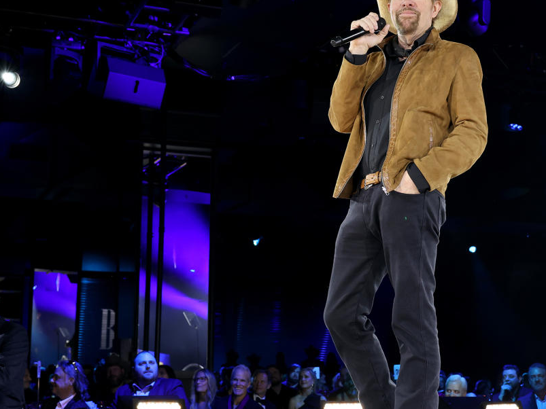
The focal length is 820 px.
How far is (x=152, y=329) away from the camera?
10.9m

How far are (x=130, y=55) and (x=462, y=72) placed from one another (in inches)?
265

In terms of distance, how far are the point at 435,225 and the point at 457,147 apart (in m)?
0.23

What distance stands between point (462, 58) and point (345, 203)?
34.5ft

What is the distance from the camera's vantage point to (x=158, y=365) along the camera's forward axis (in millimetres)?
8103

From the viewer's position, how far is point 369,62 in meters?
2.44

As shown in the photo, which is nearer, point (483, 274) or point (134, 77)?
point (134, 77)

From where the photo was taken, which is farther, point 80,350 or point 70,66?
point 80,350

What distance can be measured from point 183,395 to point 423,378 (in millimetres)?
5217

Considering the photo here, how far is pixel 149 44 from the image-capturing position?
840 cm

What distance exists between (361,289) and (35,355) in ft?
41.5

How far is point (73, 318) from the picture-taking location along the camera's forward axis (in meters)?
14.5

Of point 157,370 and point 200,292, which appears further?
point 200,292

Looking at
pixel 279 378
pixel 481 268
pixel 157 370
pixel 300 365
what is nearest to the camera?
pixel 157 370

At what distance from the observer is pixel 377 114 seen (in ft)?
7.80

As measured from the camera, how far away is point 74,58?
352 inches

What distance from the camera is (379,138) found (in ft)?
7.65

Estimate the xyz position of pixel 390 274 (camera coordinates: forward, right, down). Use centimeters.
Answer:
(221, 32, 19)

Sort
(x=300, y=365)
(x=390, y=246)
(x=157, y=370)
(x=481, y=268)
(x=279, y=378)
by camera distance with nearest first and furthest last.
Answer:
(x=390, y=246), (x=157, y=370), (x=279, y=378), (x=300, y=365), (x=481, y=268)

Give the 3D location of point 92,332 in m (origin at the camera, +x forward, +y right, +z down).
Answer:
(14.48, -3.14, 2.24)

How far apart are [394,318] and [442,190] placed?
15.0 inches

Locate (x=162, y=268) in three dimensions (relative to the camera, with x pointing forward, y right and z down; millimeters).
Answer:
(9612, -1275, 738)

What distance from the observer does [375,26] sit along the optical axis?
2.23 m
